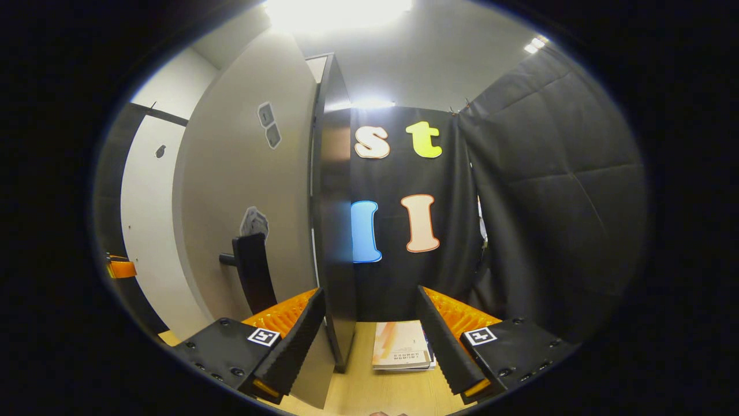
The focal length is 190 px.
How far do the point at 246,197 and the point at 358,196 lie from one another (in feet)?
2.363

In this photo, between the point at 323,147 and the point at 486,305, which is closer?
the point at 323,147

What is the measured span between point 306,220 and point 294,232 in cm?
4.6

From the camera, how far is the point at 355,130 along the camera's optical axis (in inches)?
35.29

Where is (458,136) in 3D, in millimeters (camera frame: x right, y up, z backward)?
(545, 532, -962)

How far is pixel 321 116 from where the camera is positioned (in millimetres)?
303

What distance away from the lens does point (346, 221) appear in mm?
532

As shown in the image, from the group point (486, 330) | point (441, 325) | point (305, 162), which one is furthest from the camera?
point (305, 162)

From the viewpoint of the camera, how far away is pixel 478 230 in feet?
2.910

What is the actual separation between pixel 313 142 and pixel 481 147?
849 millimetres

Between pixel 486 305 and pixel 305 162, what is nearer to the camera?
pixel 305 162

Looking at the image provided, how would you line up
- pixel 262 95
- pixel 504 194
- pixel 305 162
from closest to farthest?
pixel 262 95
pixel 305 162
pixel 504 194

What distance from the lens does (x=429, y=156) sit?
0.951 meters

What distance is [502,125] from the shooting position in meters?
0.569

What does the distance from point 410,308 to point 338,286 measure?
0.669 metres

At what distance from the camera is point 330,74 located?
313 mm

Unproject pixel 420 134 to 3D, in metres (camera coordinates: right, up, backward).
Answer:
(0.288, 0.518, -0.963)

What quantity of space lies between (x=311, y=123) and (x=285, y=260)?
27.3cm

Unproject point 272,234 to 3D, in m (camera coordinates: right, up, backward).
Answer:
(-0.114, -0.030, -0.191)

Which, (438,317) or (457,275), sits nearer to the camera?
(438,317)

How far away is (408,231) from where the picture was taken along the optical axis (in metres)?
0.887

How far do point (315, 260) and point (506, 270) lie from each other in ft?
2.537

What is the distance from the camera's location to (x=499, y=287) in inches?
25.48
